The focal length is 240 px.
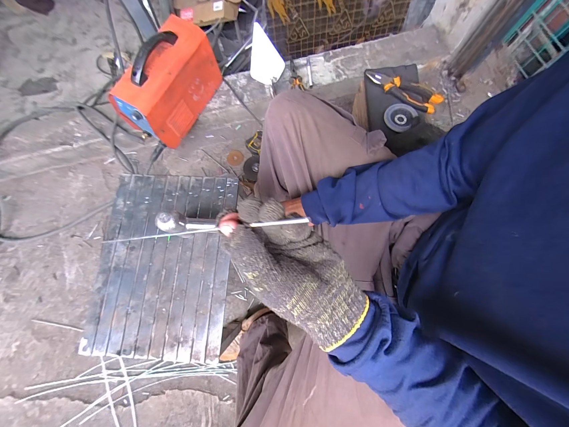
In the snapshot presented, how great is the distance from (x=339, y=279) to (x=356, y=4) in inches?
41.44

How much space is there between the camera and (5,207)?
0.916 metres

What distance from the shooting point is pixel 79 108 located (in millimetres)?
865

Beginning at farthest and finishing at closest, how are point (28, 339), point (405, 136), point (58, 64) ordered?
1. point (58, 64)
2. point (28, 339)
3. point (405, 136)

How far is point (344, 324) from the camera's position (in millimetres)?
213

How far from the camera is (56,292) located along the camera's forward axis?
0.840m

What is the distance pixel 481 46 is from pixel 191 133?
1.074 m

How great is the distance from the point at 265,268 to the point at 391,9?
115.3cm

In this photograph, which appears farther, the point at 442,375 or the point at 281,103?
the point at 281,103

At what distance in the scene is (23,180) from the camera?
3.063ft

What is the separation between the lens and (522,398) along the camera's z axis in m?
0.188

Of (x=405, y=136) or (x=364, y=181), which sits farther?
(x=405, y=136)

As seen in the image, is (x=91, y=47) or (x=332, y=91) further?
(x=91, y=47)

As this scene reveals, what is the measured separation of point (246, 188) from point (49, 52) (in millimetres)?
1590

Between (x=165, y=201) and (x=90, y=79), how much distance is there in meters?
1.401

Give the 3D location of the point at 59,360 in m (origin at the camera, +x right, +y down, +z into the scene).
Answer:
(-0.742, 0.484, 0.793)

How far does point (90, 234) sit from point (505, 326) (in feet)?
3.659

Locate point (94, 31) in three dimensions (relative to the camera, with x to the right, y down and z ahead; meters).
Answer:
(-1.121, -1.072, 1.418)

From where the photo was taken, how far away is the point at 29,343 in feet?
2.651

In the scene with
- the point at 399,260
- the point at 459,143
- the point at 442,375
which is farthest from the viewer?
the point at 399,260

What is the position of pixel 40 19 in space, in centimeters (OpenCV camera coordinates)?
(-146.8, -116.3, 144.5)

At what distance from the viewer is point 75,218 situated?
891 millimetres

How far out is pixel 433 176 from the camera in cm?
33.2
